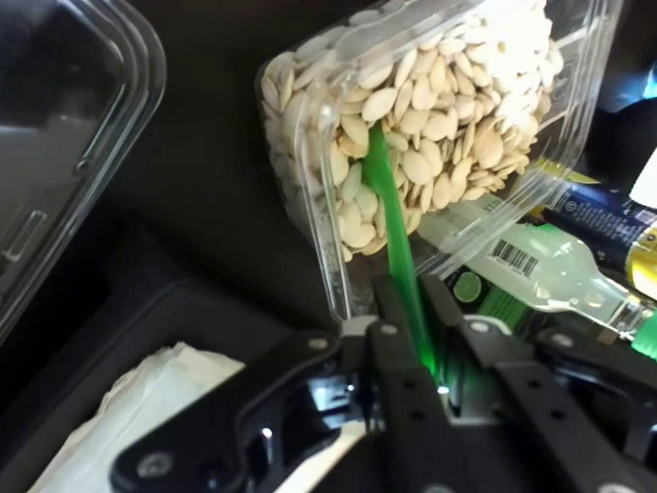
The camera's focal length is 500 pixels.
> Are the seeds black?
No, the seeds are pale cream.
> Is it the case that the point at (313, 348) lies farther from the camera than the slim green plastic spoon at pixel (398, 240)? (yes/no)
No
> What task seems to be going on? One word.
Scooping
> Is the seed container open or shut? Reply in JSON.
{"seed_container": "open"}
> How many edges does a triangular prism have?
Nine edges
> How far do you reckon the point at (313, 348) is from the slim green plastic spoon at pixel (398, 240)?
2.8 inches
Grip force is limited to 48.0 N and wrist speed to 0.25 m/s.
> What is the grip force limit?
48.0 N
